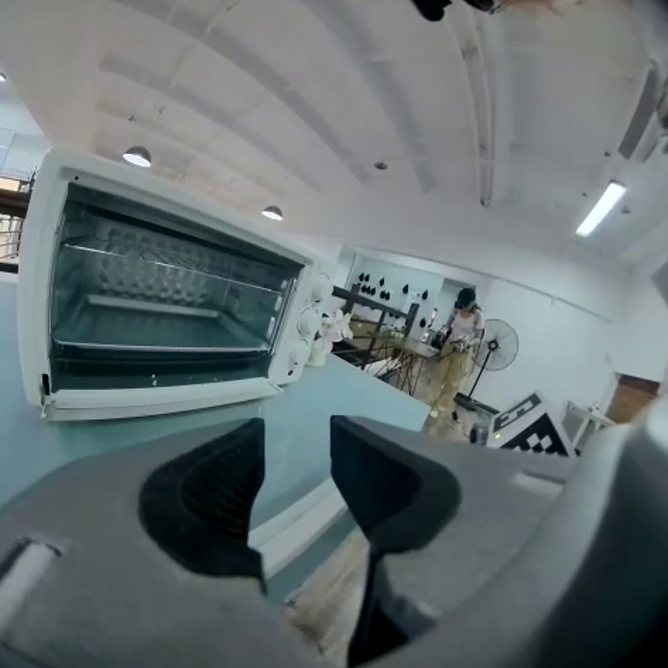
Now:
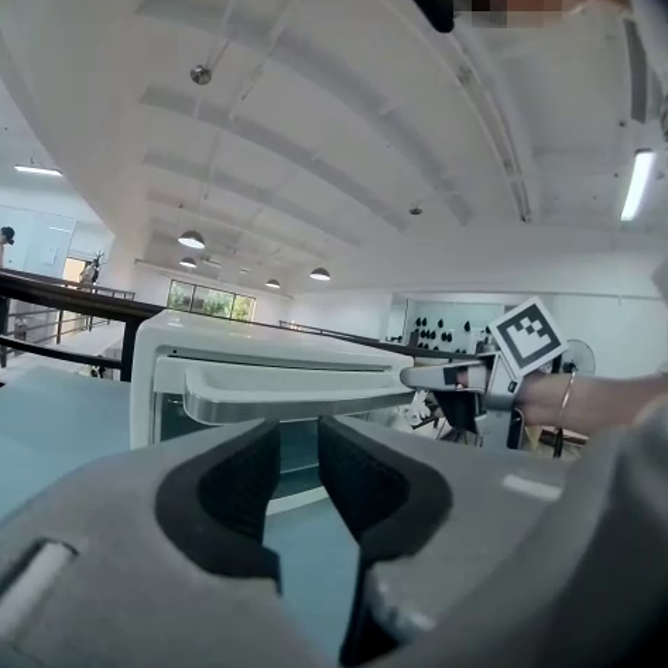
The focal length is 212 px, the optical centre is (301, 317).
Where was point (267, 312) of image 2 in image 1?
hidden
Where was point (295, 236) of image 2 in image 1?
[253, 168]
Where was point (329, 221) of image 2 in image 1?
[292, 158]
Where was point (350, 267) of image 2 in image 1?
[305, 211]
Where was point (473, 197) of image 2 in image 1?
[442, 168]
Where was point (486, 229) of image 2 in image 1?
[445, 202]
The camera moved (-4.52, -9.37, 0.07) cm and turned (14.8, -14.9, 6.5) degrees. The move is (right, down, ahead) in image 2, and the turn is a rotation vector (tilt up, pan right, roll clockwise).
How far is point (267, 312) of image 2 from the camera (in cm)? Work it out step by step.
Same point in image 1: hidden, so can't triangulate
Depth ~ 610.4 cm
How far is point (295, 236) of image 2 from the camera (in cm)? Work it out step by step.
Same point in image 1: (253, 168)
Lens distortion: too large to triangulate
Depth ~ 525.5 cm
